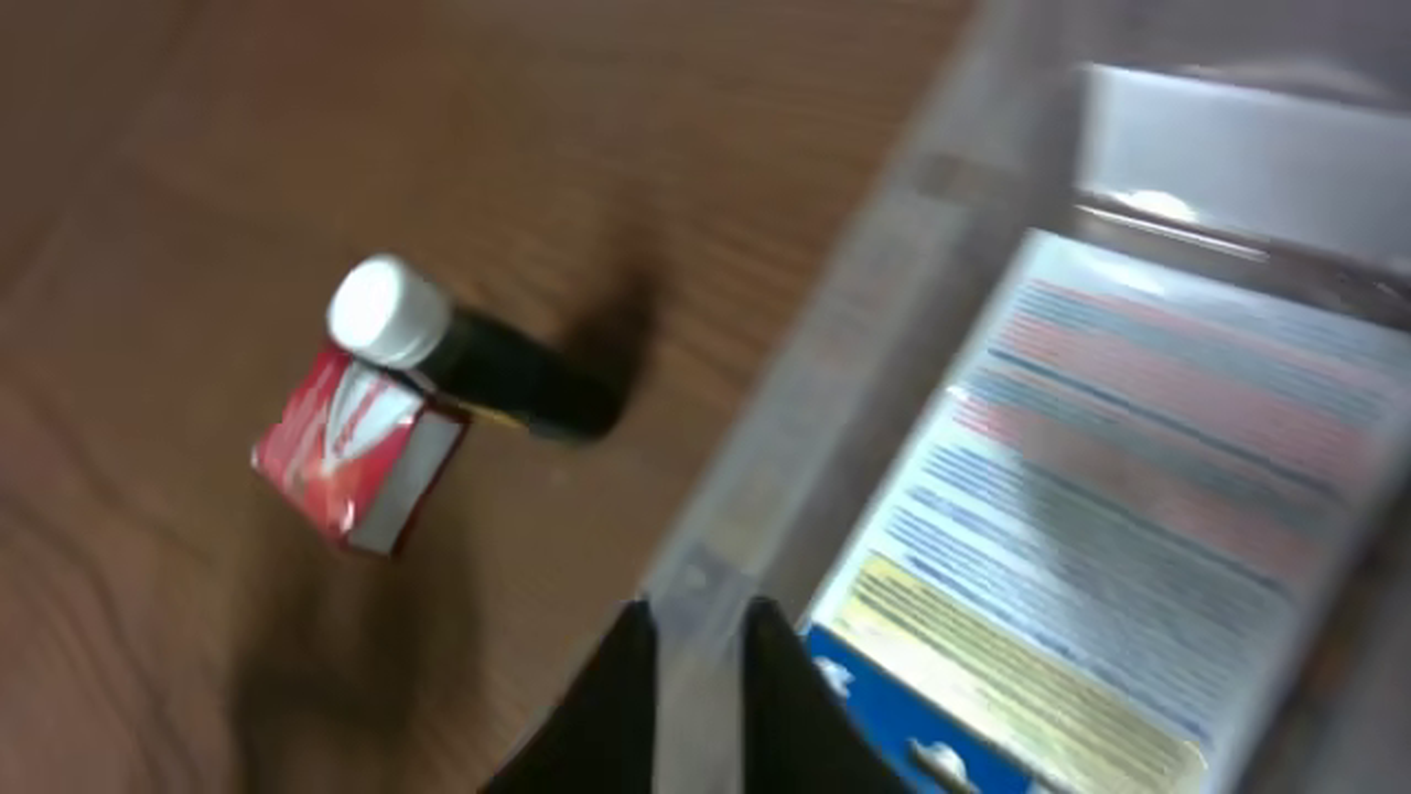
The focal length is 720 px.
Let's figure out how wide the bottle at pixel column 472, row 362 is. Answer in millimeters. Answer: 31 millimeters
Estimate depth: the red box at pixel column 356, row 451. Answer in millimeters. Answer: 306 millimeters
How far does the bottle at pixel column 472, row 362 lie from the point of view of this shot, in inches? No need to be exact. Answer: 9 inches
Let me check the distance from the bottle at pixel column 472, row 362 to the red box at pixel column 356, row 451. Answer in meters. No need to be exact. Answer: 0.11 meters
